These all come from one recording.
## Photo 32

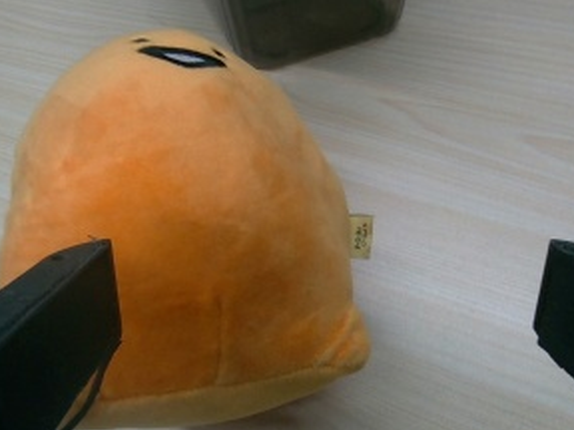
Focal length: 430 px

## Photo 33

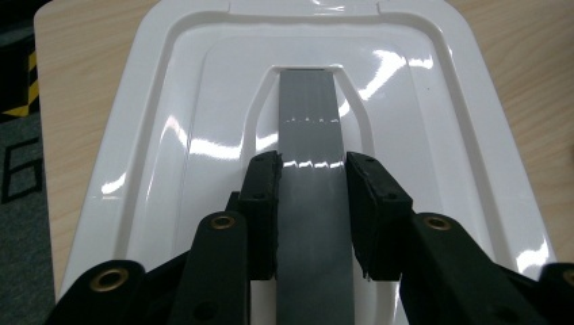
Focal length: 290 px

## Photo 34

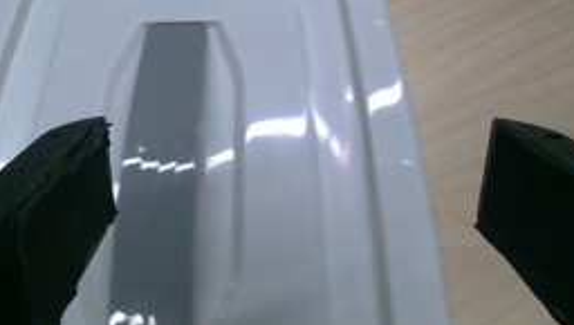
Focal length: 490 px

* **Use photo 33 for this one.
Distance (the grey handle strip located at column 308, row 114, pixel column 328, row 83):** 2.0 cm
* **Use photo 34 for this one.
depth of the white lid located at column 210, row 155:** 17.5 cm
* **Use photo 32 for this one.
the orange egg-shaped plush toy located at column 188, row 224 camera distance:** 10.6 cm
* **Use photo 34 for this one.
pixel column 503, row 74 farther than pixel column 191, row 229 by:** 4.3 cm
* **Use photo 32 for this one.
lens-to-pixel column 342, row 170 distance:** 24.8 cm
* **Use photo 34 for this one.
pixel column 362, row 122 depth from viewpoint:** 18.2 cm
